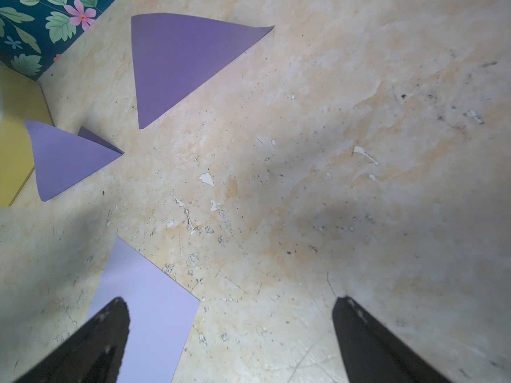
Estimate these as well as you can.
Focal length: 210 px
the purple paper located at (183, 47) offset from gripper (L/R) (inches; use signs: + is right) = -2
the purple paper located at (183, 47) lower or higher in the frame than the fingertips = higher
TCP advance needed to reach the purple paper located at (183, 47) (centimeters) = 19
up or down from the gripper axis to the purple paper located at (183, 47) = up
